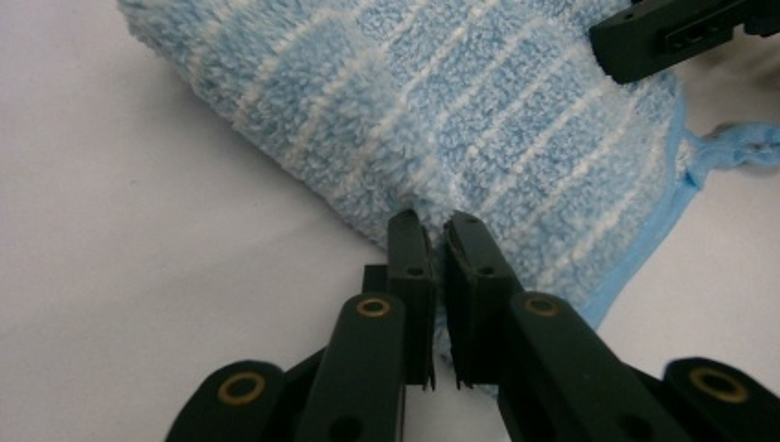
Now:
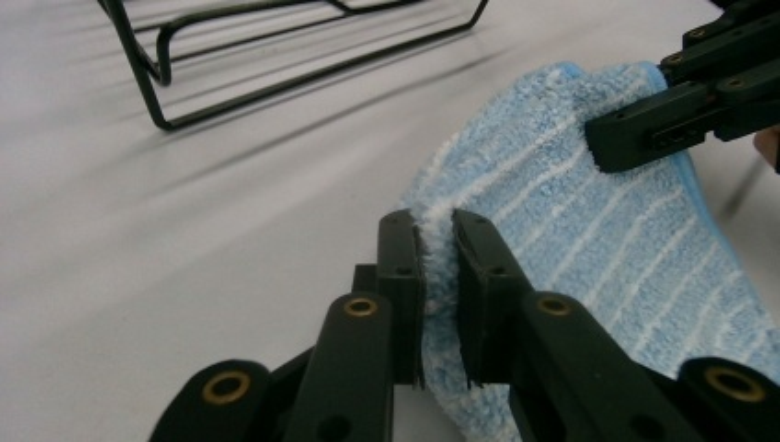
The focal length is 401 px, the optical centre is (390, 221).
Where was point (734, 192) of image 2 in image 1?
out of view
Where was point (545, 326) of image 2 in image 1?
on the gripper
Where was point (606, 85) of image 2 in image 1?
out of view
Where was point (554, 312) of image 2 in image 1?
on the gripper
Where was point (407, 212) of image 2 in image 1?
moved
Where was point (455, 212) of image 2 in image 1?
moved
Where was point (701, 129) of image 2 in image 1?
moved
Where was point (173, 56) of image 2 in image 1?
out of view
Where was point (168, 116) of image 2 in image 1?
out of view
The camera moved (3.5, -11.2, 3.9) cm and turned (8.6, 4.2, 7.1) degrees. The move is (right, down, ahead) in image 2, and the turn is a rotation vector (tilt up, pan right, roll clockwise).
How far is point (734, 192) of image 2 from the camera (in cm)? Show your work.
Same point in image 1: out of view, so can't triangulate
Estimated depth ≈ 24.2 cm
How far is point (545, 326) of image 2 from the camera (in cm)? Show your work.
Same point in image 1: it moves with the camera, so can't triangulate
Estimated depth ≈ 6.3 cm
